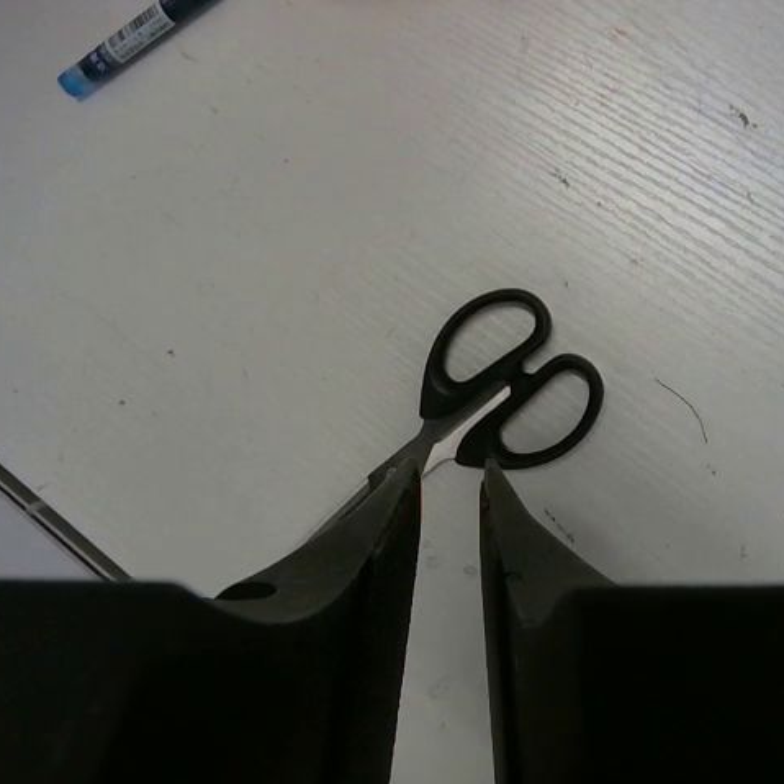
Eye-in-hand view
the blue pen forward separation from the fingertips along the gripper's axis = 0.191 m
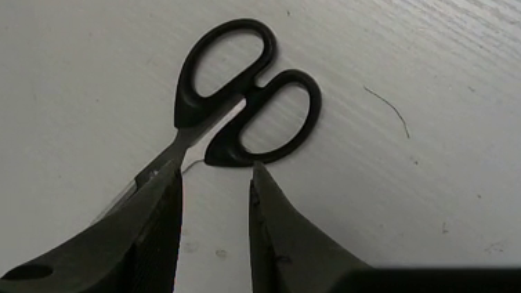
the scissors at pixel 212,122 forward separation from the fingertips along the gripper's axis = 0.071 m
